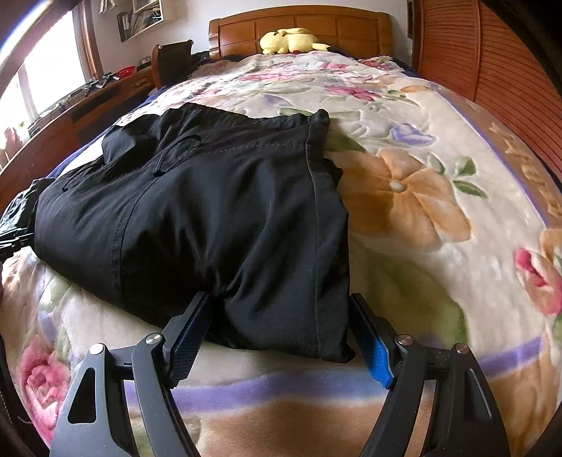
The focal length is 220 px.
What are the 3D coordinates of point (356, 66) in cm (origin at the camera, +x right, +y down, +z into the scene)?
(39.1, -88.4, 84.3)

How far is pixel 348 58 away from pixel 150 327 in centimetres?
158.7

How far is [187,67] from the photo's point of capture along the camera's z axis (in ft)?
3.818

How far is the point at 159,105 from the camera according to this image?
74.8 cm

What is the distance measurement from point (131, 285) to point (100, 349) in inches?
2.85

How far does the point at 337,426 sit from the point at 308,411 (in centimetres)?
2.1

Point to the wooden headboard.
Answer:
[299, 25]

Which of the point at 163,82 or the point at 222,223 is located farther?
the point at 163,82

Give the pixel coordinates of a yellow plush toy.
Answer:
[291,40]

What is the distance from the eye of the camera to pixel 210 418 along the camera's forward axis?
0.107 m

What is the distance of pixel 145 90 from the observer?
4.104ft

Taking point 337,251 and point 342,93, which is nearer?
point 337,251

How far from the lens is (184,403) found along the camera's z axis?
0.374ft

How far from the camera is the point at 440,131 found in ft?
0.945

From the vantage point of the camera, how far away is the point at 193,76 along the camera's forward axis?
1140 mm

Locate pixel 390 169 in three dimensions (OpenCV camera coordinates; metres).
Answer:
(0.135, -0.087, 0.242)

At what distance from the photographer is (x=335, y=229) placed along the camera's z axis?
0.111 m

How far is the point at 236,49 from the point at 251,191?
73.98 inches

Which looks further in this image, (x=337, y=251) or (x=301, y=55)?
(x=301, y=55)

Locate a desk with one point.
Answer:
[87, 102]
